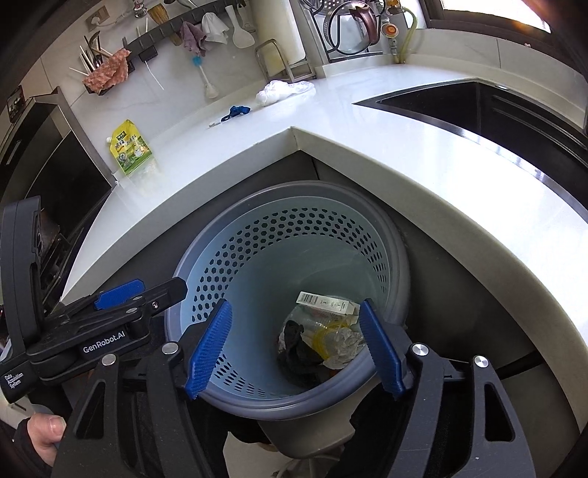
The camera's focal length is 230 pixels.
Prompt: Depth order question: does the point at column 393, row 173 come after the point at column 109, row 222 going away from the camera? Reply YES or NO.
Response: NO.

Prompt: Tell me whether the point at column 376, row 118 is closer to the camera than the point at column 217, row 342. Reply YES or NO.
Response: NO.

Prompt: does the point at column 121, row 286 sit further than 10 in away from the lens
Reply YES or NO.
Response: NO.

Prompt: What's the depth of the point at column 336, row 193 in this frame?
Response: That's 9.8 in.

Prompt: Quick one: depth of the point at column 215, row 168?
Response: The camera is 10.0 in from the point at column 215, row 168.

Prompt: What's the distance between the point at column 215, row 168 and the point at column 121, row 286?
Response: That's roughly 6.9 in.

